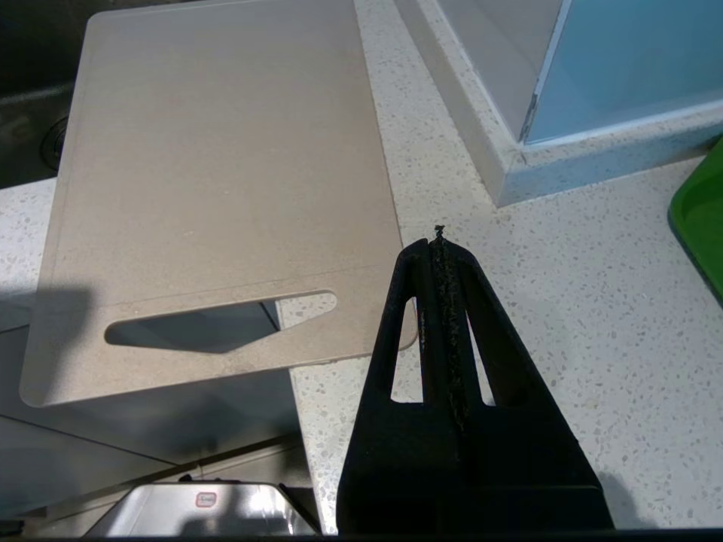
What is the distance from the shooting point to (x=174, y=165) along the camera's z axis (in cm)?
39.8

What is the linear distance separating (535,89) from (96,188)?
33.3cm

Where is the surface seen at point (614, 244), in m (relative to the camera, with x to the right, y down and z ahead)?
(0.184, -0.019, 0.340)

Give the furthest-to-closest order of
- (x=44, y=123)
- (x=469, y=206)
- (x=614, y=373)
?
(x=44, y=123) → (x=469, y=206) → (x=614, y=373)

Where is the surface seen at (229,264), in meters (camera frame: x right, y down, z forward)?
(-0.093, -0.004, 0.351)

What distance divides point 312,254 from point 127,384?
14.6 cm

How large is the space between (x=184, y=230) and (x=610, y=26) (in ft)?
1.004

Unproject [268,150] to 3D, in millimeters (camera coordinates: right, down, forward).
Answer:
(-75, -98, 399)

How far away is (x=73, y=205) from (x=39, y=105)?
1.383 ft

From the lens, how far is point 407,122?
0.405 meters

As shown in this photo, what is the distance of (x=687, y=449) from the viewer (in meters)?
0.271

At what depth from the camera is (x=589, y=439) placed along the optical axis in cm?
27.8

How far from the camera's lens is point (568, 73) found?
0.905 feet

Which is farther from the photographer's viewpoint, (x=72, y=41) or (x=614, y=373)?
(x=72, y=41)

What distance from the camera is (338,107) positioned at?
0.416 m

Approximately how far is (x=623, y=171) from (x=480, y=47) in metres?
0.144

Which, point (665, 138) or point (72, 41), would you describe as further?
point (72, 41)

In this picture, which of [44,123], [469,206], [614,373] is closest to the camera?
[614,373]

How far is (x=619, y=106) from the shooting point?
313 mm

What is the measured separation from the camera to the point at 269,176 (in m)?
0.385

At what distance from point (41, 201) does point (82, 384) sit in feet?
0.553

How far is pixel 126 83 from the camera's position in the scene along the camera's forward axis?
448 millimetres

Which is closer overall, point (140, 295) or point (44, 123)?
point (140, 295)
